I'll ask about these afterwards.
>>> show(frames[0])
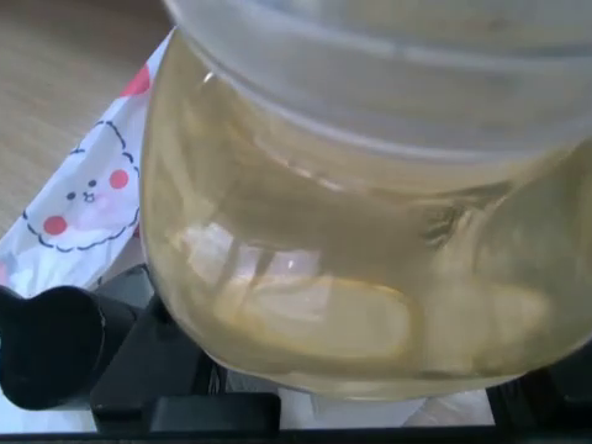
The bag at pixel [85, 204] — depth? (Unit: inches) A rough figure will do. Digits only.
9

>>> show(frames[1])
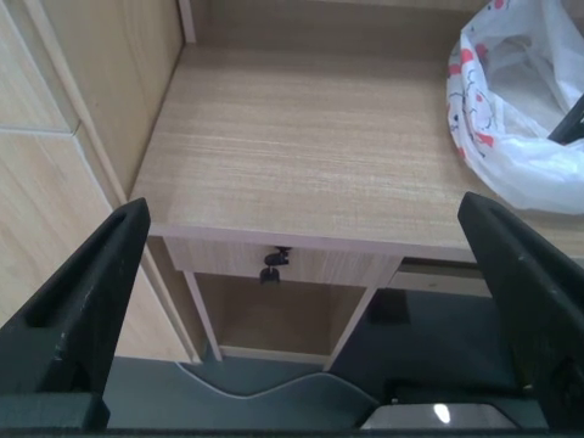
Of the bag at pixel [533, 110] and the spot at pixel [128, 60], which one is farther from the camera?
bag at pixel [533, 110]

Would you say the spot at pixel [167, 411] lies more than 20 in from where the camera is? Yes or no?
Yes.

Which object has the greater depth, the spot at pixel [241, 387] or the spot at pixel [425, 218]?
spot at pixel [241, 387]

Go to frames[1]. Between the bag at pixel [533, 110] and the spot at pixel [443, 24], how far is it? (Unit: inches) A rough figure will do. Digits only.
9

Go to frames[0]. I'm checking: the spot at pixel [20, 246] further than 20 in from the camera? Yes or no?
No.

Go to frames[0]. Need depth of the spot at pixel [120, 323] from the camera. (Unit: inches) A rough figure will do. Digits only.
4

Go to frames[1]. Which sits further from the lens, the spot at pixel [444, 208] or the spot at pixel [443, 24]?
spot at pixel [443, 24]

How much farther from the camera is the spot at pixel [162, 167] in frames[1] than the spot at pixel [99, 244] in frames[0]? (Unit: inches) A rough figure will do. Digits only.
9

